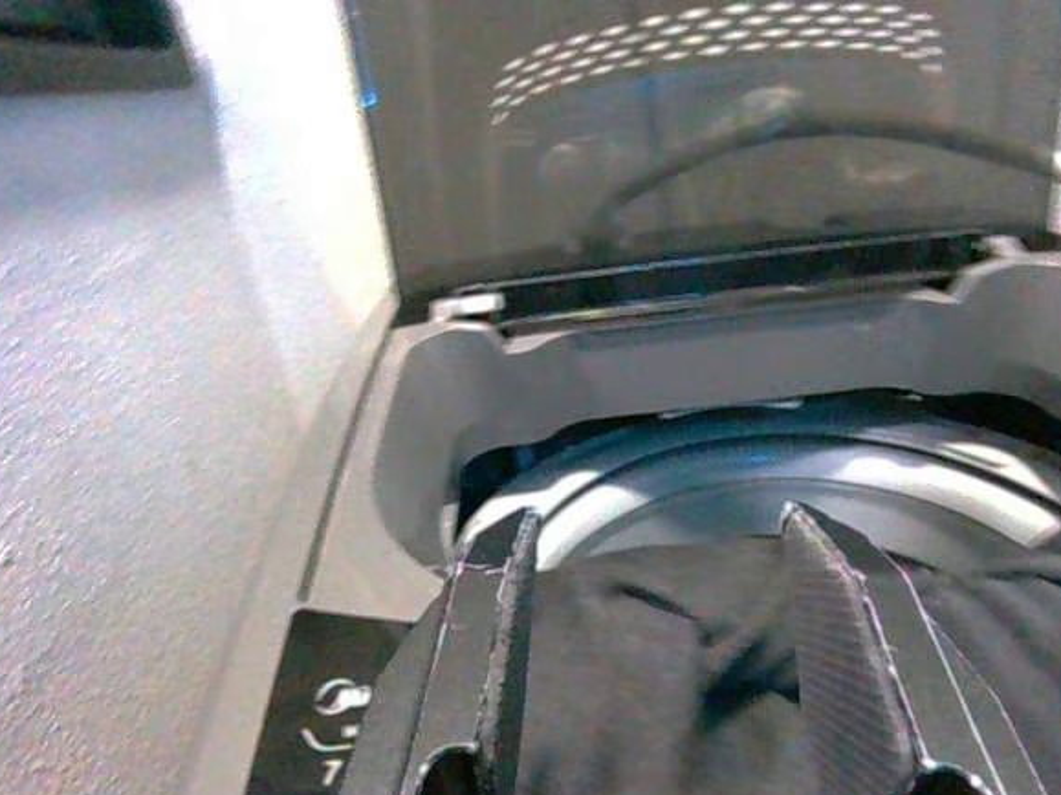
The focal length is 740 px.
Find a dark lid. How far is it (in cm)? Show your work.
Pixel: (563, 136)
Opposite edges: (374, 148), (1052, 148)
Apparent size = 1052 - 374 = 678 px
True size ~ 40.6 cm
Depth = focal length * true size / apparent size = 740 * 40.6 / 678 = 44.3 cm
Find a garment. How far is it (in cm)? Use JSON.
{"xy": [677, 631], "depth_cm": 16.8}
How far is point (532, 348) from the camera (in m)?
0.448
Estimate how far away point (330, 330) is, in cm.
67.2
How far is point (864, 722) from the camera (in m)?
0.075
